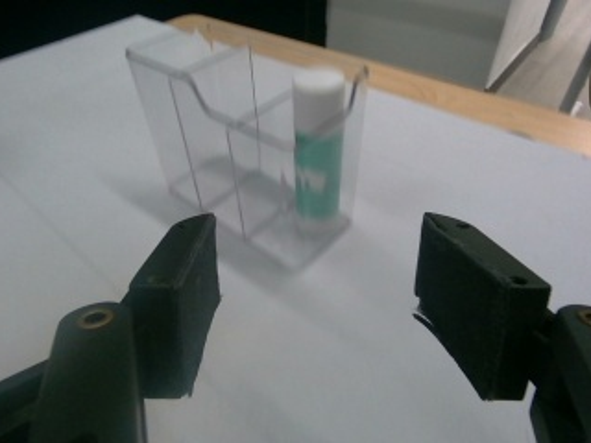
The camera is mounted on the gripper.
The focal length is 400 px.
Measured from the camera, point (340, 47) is 1804 mm away.
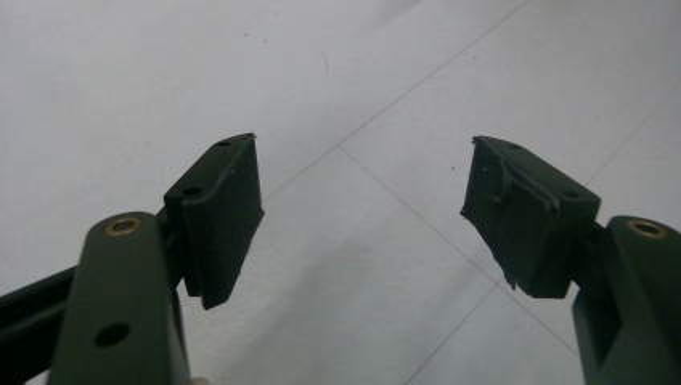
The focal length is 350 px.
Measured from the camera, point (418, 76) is 188 mm away.
